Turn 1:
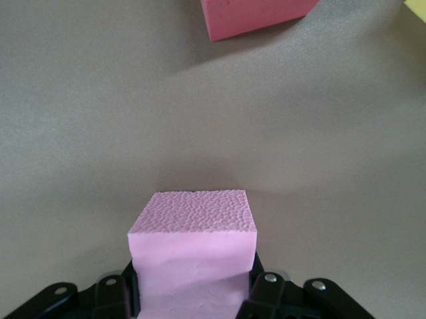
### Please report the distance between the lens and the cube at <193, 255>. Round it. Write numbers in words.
Twelve centimetres

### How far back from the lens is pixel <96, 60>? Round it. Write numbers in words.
Sixteen centimetres

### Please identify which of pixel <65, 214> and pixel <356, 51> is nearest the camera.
Pixel <356, 51>

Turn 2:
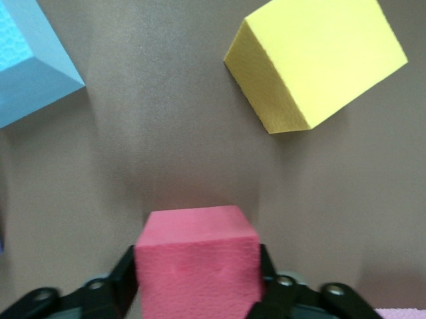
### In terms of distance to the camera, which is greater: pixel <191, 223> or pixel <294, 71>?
Pixel <191, 223>

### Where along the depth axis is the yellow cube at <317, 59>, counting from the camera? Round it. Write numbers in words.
Twelve centimetres

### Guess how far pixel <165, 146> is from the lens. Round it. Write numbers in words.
Seventeen centimetres

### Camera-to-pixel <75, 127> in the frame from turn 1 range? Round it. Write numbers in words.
Seventeen centimetres

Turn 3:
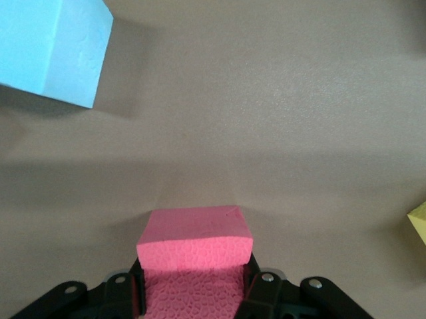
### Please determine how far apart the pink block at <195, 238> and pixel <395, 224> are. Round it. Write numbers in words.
Seventeen centimetres

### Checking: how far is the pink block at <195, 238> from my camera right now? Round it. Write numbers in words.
Twelve centimetres

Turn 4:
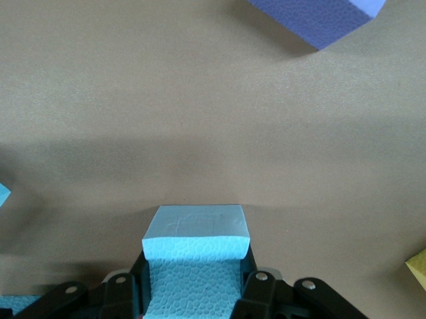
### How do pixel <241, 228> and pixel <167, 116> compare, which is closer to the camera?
Pixel <241, 228>

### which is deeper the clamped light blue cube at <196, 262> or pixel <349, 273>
Pixel <349, 273>

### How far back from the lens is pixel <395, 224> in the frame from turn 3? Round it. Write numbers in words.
Twenty centimetres

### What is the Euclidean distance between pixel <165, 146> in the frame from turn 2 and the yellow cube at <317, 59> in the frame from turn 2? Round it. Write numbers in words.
Ten centimetres

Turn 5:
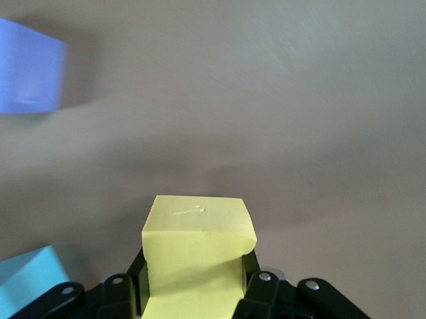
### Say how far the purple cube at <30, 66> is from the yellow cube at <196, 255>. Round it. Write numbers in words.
Eighteen centimetres

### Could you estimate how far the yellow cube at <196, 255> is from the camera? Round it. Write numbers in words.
Fourteen centimetres

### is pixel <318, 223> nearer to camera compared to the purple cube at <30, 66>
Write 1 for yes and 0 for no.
0

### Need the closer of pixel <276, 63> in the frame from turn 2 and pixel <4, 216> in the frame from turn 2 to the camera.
Pixel <276, 63> in the frame from turn 2

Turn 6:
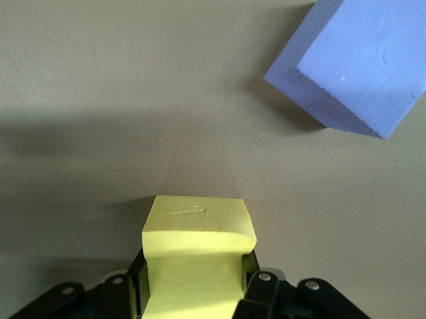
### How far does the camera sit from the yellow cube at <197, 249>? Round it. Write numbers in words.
Thirteen centimetres

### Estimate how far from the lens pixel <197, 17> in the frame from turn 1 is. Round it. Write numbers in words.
Fifteen centimetres

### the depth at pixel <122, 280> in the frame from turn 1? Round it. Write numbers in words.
Eleven centimetres

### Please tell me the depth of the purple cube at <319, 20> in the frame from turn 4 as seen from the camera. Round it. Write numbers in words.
Fourteen centimetres

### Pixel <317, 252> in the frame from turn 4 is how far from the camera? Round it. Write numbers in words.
Twenty centimetres

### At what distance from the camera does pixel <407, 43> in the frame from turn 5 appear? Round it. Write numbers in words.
Twenty-two centimetres

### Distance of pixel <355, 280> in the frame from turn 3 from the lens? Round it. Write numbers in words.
Twenty centimetres

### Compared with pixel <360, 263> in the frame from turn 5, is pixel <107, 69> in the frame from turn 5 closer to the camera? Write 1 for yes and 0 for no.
1

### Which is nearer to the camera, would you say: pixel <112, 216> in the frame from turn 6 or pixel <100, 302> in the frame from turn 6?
Pixel <100, 302> in the frame from turn 6

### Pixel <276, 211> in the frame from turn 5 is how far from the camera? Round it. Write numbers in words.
Twenty-five centimetres

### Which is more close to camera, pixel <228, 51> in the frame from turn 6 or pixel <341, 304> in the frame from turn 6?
Pixel <341, 304> in the frame from turn 6

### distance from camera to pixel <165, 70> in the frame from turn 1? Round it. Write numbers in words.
Sixteen centimetres

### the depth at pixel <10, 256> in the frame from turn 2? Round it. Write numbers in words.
Seventeen centimetres

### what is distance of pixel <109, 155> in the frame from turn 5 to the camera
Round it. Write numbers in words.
Twenty-four centimetres

